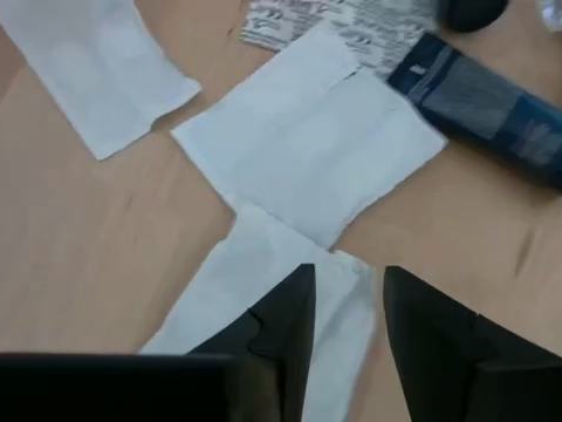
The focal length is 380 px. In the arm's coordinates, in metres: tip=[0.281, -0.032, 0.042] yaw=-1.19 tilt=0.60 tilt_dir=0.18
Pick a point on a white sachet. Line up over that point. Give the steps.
White sachet: pixel (242, 272)
Where the gripper would land: (322, 288)
Gap right in the picture ≈ -0.032 m
Gap up in the picture ≈ 0.005 m
Picture right, in the arm's axes = (cos(yaw), sin(yaw)) = (cos(-1.19), sin(-1.19)) = (0.372, -0.928)
Picture up, in the arm's axes = (-sin(yaw), cos(yaw)) = (0.928, 0.372)
Move = gap right * picture right + gap up * picture up = -0.032 * (0.372, -0.928) + 0.005 * (0.928, 0.372) = (-0.007, 0.032) m
Target = tip + move = (0.281, -0.032) + (-0.007, 0.032) = (0.274, 0.000) m
Distance to move = sqrt((-0.007)^2 + 0.032^2) = 0.033 m
Lined up before moving (within 0.02 m)? 0.033 >= 0.02, so no
